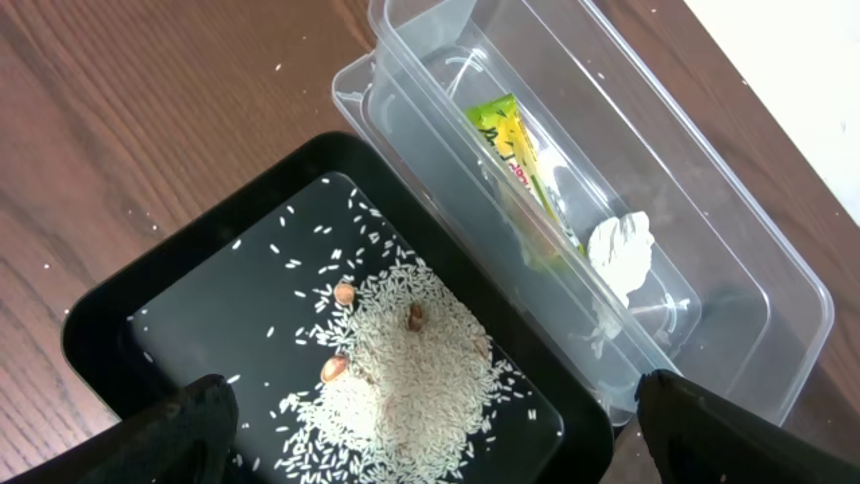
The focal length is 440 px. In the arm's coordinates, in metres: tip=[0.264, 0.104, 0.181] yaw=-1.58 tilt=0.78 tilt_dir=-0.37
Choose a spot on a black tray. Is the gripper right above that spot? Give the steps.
Black tray: pixel (204, 308)
Going straight down, the gripper lands at: (331, 375)
Gap right in the picture: about -0.076 m
Gap up in the picture: about 0.038 m
Picture right, in the arm's axes = (cos(yaw), sin(yaw)) = (cos(-1.58), sin(-1.58)) = (-0.009, -1.000)
Picture up, in the arm's axes = (-sin(yaw), cos(yaw)) = (1.000, -0.009)
Move = gap right * picture right + gap up * picture up = -0.076 * (-0.009, -1.000) + 0.038 * (1.000, -0.009) = (0.039, 0.076) m
Target = tip + move = (0.264, 0.104) + (0.039, 0.076) = (0.303, 0.180) m
Distance to move = sqrt(0.039^2 + 0.076^2) = 0.085 m
Lined up (within 0.02 m)? 0.085 >= 0.02, so no
